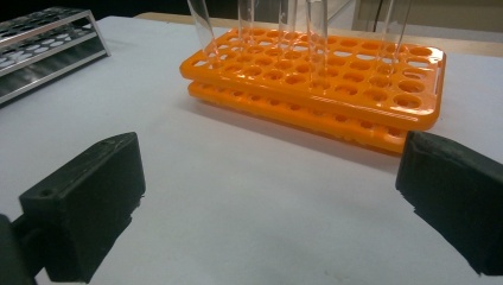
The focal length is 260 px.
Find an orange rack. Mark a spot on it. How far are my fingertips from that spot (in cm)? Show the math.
Where the fingertips would meet: pixel (271, 157), depth ~ 11.2 cm
Orange rack: pixel (370, 101), depth ~ 20.1 cm
Forward = object depth - fingertip depth = 20.1 - 11.2 = 8.9 cm
Right of the fingertips ~ 8.5 cm
Down from the fingertips ~ -3.8 cm
Total distance = sqrt(forward**2 + right**2 + down**2) = sqrt(8.9**2 + 8.5**2 + (-3.8)**2) = 12.9 cm
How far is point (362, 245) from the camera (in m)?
0.166
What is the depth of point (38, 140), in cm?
28.5
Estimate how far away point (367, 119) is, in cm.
20.1
